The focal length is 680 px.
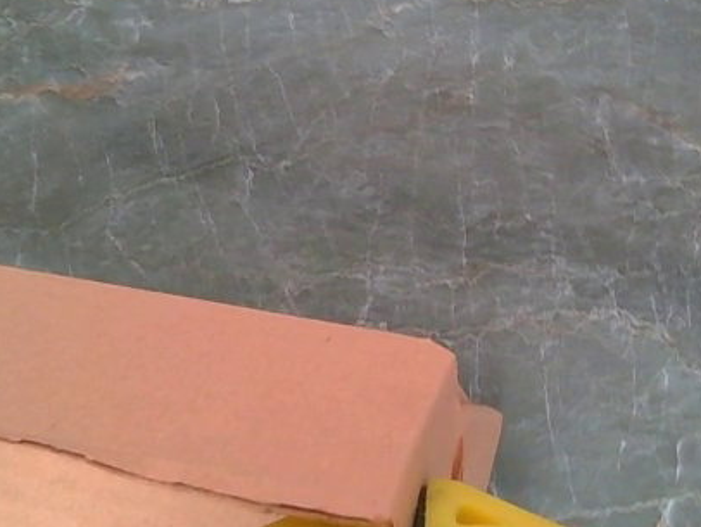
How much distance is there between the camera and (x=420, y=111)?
0.240 m

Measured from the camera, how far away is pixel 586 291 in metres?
0.220

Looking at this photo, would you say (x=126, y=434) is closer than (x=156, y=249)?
Yes

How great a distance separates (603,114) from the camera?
0.755 ft

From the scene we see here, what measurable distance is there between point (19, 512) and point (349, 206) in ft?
0.502

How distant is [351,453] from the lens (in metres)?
0.080

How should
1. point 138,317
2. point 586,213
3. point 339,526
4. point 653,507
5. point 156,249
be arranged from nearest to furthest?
1. point 339,526
2. point 138,317
3. point 653,507
4. point 586,213
5. point 156,249

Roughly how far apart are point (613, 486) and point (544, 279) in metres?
0.070

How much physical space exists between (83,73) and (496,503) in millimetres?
239

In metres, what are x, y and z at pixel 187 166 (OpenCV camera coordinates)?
(-0.058, -0.035, 0.249)

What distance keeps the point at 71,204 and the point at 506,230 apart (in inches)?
6.14

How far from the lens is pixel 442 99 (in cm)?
24.0

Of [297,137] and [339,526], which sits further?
[297,137]

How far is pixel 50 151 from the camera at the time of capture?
258mm

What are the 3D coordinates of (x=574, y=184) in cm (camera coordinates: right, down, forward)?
(7.7, -2.7, 22.7)

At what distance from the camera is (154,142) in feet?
0.829

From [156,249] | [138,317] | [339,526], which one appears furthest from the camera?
[156,249]

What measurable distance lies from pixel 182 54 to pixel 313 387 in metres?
0.202

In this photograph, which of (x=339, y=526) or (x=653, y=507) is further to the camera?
(x=653, y=507)

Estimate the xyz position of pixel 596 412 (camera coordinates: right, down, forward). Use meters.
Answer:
(0.080, 0.048, 0.212)

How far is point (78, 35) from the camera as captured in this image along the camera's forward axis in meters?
0.266

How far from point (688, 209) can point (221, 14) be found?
0.184 metres

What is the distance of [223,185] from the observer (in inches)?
9.68
